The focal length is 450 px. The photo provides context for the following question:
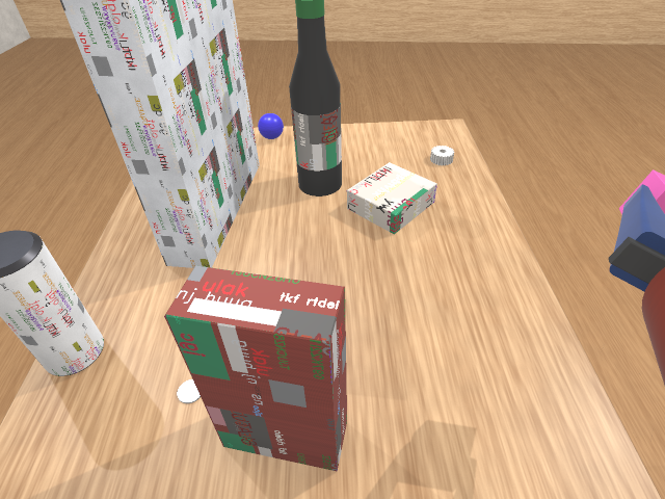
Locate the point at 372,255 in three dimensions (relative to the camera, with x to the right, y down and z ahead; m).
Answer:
(0.046, 0.007, 0.510)

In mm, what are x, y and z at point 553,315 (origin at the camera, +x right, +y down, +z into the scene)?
(217, 65, 439)

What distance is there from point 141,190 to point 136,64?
0.127 metres

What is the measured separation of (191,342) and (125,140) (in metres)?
0.231

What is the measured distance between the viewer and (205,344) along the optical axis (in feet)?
0.830

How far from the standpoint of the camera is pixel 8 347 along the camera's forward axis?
148.3cm

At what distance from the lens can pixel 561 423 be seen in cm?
35.9

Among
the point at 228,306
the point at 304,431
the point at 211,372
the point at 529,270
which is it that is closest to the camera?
the point at 228,306

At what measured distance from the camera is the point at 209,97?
1.519ft

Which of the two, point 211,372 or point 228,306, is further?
point 211,372

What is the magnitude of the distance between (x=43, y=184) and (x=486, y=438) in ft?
8.021

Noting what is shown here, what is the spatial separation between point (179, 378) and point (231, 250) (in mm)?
170

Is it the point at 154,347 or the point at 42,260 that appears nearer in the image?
the point at 42,260

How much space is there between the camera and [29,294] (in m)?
0.336

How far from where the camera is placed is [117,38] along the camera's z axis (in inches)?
13.21

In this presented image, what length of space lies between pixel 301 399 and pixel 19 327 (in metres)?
0.244

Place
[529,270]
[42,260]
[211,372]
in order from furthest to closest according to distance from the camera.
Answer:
[529,270] > [42,260] > [211,372]

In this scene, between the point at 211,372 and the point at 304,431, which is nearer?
the point at 211,372

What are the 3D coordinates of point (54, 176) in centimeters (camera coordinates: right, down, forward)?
(-139.6, -36.8, 224.5)

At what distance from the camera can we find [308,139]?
1.773ft

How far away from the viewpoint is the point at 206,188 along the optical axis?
1.546ft

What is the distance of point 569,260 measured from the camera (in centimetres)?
170.1

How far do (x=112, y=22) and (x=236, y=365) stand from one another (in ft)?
0.869
